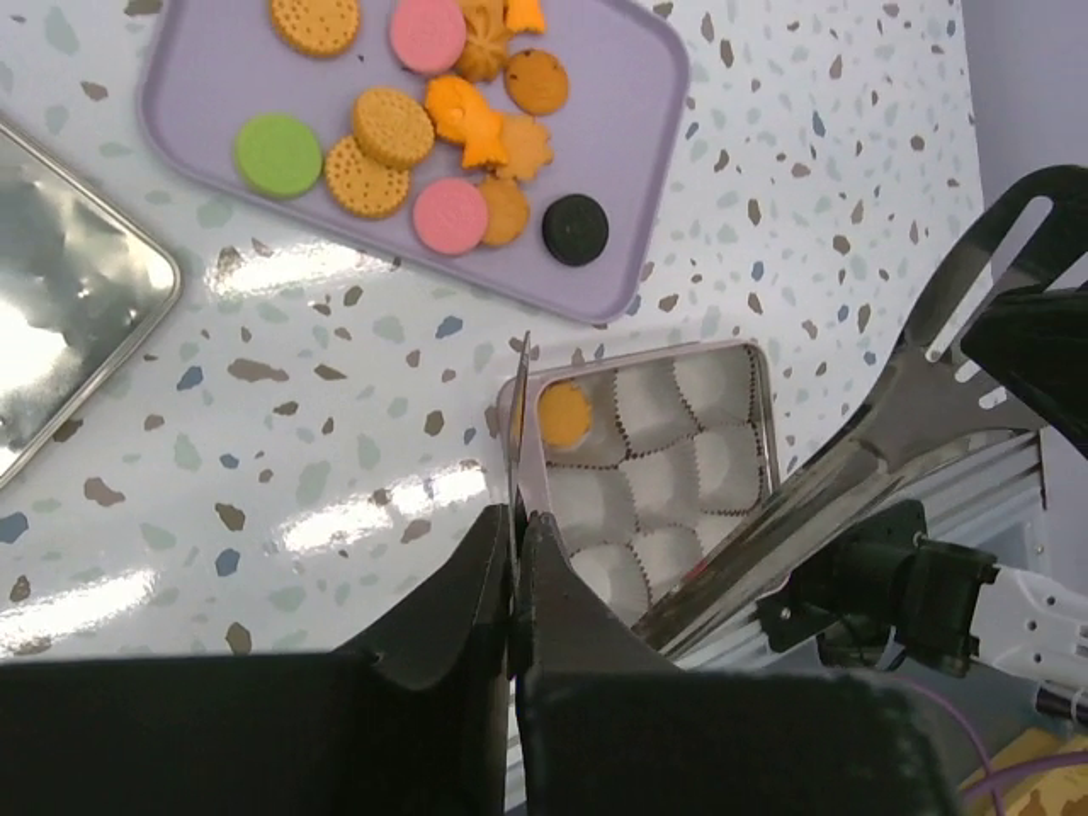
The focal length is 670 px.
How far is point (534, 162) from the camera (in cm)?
40.9
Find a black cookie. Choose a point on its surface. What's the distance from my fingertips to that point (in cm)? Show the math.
Where the fingertips would meet: pixel (518, 523), depth ≈ 14.8 cm
Black cookie: pixel (575, 221), depth ≈ 43.3 cm
Forward = object depth - fingertip depth = 43.3 - 14.8 = 28.5 cm
Right of the fingertips ≈ 2.2 cm
Down from the fingertips ≈ -15.0 cm
Straight-line distance = sqrt(forward^2 + right^2 + down^2) = sqrt(28.5^2 + 2.2^2 + (-15.0)^2) = 32.3 cm
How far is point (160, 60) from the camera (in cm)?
33.8
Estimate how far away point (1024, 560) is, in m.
0.688
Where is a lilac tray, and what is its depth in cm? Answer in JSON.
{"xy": [221, 68], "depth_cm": 35.1}
